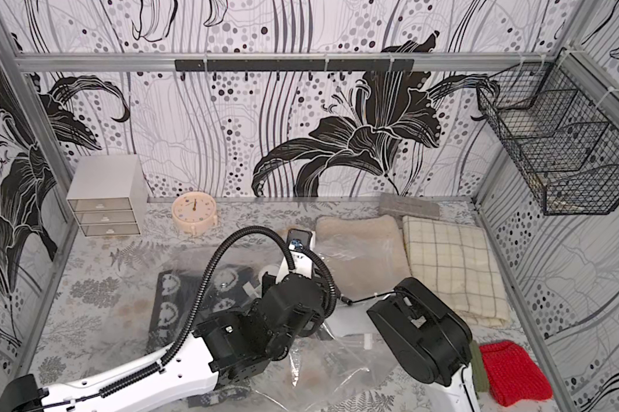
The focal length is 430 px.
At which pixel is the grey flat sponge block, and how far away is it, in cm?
(395, 205), 117.9 cm
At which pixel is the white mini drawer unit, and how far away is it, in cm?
(106, 194), 108.7 cm
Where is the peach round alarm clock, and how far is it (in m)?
(193, 212), 1.170 m
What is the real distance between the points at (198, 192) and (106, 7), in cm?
53.0
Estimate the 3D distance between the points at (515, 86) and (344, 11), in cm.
45.0
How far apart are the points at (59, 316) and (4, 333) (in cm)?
11.5
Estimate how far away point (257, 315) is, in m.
0.539
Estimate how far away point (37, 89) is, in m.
0.997
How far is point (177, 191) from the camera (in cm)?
125.8
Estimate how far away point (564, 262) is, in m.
0.947
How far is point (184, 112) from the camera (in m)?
1.059
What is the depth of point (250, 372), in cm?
52.4
